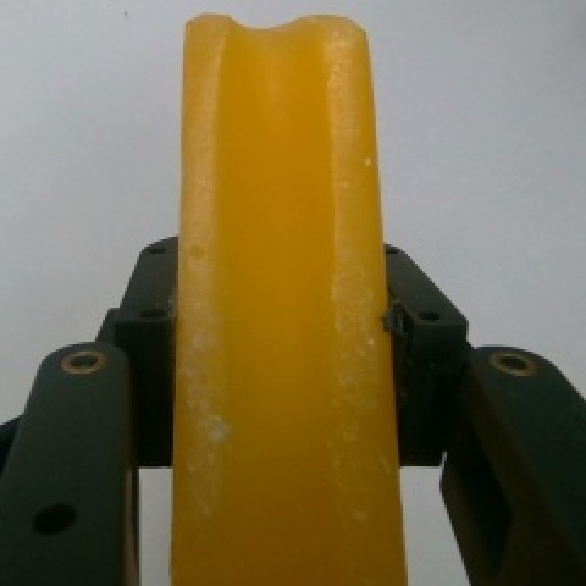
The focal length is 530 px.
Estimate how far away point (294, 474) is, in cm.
7.3
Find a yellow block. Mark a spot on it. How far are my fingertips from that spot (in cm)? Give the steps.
Where the fingertips would meet: at (282, 302), depth ~ 11.2 cm
Yellow block: at (286, 470), depth ~ 7.3 cm
Ahead = object depth - fingertip depth = 7.3 - 11.2 = -3.9 cm
Right of the fingertips ~ -0.3 cm
Down from the fingertips ~ 2.2 cm
Straight-line distance = sqrt(ahead**2 + right**2 + down**2) = sqrt((-3.9)**2 + (-0.3)**2 + 2.2**2) = 4.5 cm
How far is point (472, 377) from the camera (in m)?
0.074
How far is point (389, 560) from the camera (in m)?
0.070
